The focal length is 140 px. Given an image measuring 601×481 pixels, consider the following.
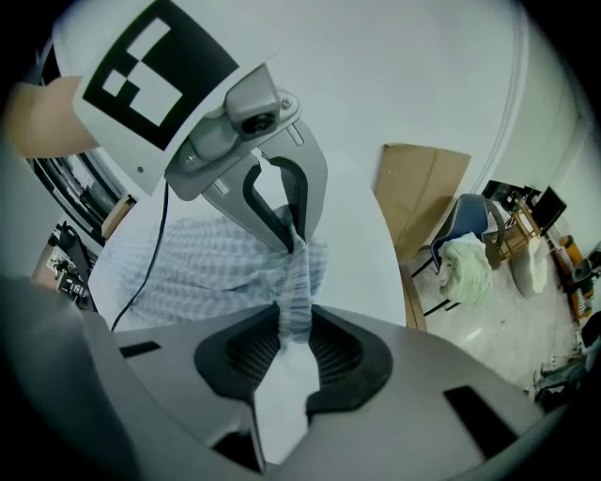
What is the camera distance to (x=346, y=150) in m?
0.52

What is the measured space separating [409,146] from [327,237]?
651 millimetres

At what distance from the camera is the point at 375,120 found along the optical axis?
0.41 metres

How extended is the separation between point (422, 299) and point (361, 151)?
1238 mm

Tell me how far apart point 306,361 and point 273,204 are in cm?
23.1

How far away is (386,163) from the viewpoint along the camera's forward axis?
526 millimetres

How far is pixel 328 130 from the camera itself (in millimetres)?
459

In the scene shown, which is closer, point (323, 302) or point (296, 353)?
point (296, 353)

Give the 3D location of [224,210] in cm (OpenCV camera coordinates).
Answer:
(-5.6, -2.0, 10.2)

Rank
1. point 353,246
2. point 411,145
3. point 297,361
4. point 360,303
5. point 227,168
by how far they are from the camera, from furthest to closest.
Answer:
point 411,145 → point 353,246 → point 360,303 → point 297,361 → point 227,168

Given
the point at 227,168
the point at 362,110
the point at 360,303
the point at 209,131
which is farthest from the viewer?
the point at 362,110

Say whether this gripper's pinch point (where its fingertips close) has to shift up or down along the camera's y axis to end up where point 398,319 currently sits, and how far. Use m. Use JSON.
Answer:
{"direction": "down", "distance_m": 0.030}

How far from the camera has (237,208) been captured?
0.339ft

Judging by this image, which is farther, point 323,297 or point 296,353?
point 323,297

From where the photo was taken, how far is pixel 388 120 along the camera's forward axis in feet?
1.33

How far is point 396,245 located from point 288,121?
3.857ft

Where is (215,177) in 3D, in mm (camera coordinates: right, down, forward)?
(-56, -40, 85)

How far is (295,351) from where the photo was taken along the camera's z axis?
0.11 m

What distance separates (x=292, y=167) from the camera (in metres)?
0.10

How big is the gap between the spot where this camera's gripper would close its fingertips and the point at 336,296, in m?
0.06

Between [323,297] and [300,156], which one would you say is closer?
[300,156]

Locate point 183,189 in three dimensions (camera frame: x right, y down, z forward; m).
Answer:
(-0.080, -0.033, 0.082)

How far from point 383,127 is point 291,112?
0.61m

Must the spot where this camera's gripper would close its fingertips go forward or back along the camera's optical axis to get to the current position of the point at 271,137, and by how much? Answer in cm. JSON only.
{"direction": "back", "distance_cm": 2.3}

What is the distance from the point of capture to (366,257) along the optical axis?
0.525 feet

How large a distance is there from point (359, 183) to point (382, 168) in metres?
0.44

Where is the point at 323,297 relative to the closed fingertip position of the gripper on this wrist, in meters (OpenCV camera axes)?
(0.034, 0.011, 0.034)
